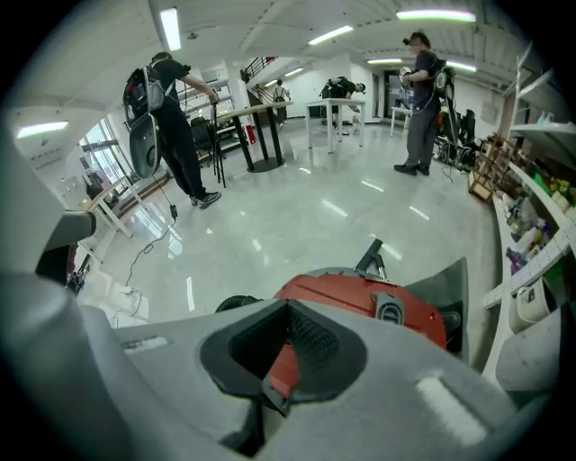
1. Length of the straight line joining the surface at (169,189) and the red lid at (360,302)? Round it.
3.4 meters
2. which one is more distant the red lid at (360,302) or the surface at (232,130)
The surface at (232,130)
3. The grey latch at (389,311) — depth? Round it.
0.1 meters
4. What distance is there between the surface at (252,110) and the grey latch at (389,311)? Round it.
1.7 meters
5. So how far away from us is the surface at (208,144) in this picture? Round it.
2.5 meters
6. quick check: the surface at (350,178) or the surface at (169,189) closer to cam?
The surface at (350,178)
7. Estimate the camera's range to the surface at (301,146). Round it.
2.3 meters
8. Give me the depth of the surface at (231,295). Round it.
0.6 meters
